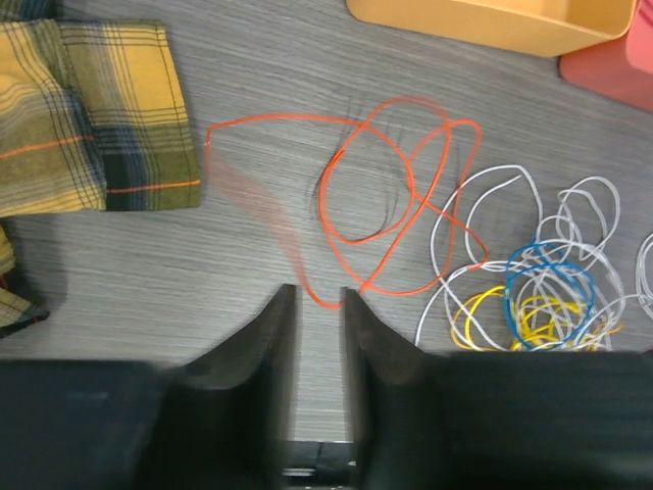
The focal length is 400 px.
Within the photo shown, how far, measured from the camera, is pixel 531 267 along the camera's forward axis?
1.002 feet

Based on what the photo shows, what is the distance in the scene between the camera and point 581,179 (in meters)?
0.34

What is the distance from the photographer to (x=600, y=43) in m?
0.28

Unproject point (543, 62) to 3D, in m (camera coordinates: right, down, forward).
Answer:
(0.171, -0.146, 0.314)

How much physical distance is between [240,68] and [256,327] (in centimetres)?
21.5

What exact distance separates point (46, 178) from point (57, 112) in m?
0.03

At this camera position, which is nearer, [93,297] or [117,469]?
[117,469]

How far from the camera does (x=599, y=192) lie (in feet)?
1.15

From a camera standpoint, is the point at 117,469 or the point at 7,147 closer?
the point at 117,469

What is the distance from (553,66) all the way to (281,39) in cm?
21.8

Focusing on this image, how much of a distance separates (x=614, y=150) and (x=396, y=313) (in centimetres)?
24.1

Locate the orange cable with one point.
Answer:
[388, 194]

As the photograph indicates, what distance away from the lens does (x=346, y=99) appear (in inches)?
11.07

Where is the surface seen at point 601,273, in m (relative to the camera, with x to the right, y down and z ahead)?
(0.256, 0.024, 0.371)

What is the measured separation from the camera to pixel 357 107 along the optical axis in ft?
0.93

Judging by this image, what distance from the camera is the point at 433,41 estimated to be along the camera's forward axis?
28.9 centimetres

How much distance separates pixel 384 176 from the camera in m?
0.30

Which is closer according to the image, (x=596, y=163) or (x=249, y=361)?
(x=249, y=361)
